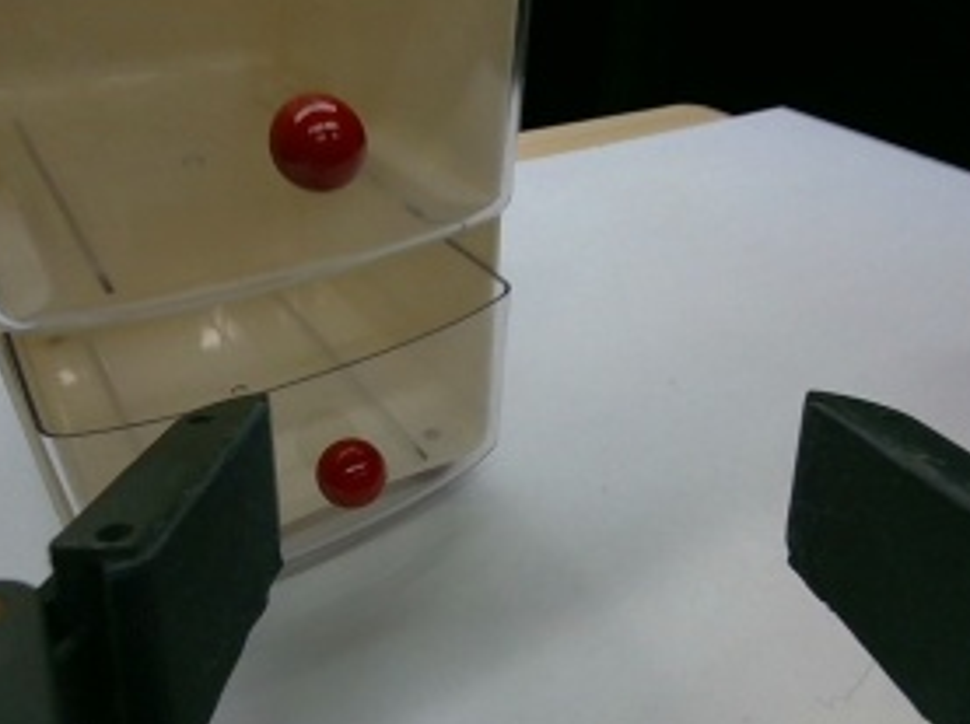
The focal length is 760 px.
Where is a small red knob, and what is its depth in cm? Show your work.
Position in the image: (320, 138)
Opposite edges: (271, 143), (365, 143)
Size in the image = 365 - 271 = 94 px
Actual size ≈ 1.6 cm
Depth = focal length * actual size / size in the image = 760 * 1.6 / 94 = 12.9 cm
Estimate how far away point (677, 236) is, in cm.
43.4
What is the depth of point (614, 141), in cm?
59.5
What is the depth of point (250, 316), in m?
0.310
